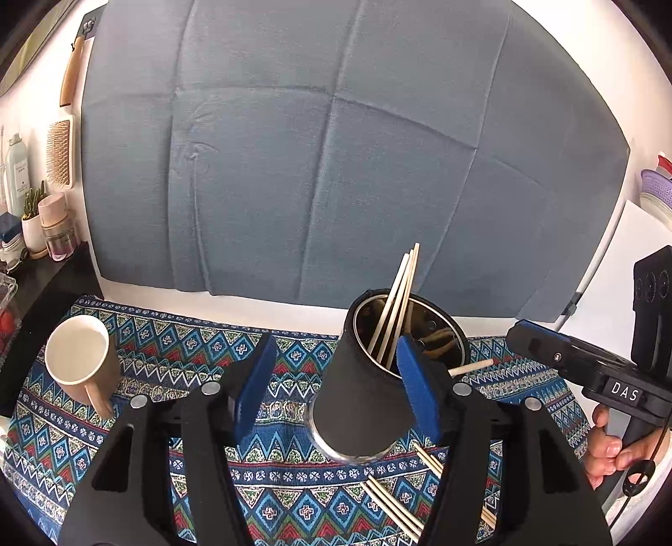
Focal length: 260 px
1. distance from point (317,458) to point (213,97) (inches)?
16.7
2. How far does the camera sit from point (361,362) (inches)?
6.5
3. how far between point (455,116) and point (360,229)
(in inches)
8.2
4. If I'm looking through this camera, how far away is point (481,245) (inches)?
15.4
